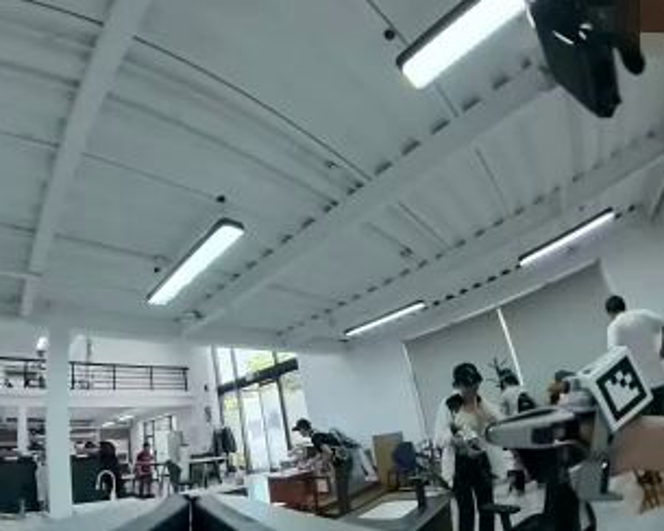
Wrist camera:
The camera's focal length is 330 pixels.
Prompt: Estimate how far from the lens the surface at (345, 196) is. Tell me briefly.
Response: 261 cm.

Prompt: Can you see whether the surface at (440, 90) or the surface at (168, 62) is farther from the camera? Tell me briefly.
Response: The surface at (440, 90).

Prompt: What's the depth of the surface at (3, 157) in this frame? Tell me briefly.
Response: Maybe 117 cm.

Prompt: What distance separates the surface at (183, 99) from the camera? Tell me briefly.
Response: Roughly 148 cm from the viewpoint.

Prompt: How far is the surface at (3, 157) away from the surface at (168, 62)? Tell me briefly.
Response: 102 cm or so.

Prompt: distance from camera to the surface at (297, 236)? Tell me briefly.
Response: Roughly 280 cm from the viewpoint.

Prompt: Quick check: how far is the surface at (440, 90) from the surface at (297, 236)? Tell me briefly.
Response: Close to 146 cm.

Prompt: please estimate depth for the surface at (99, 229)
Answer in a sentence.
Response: It's roughly 192 cm from the lens.

